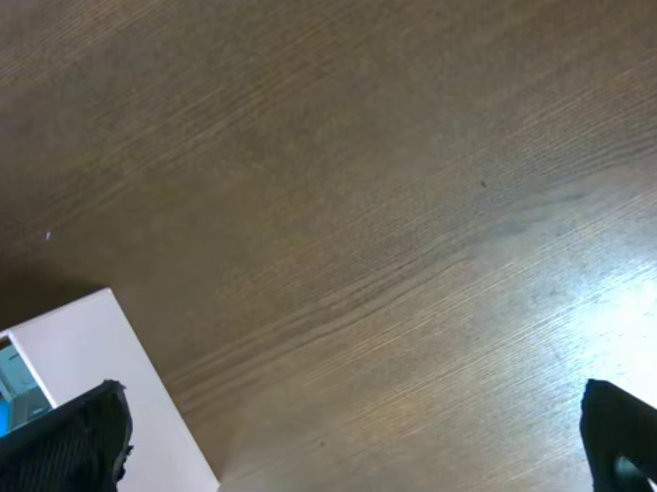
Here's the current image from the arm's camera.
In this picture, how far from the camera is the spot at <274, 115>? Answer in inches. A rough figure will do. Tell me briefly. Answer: In this image, the depth of the spot at <274, 115> is roughly 13in.
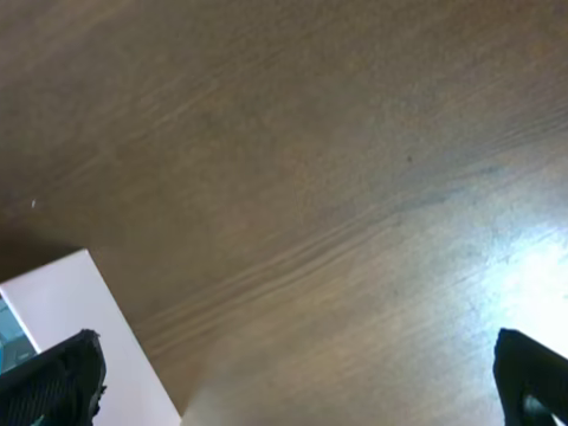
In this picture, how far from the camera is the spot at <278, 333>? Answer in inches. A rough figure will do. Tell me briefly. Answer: In this image, the depth of the spot at <278, 333> is roughly 14in.
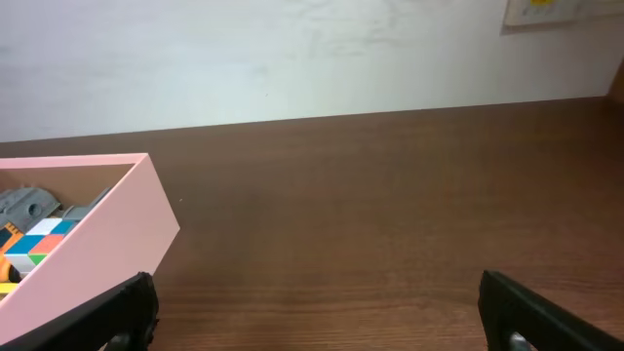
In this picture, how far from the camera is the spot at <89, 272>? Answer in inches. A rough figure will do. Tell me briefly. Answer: In this image, the depth of the spot at <89, 272> is roughly 9in.
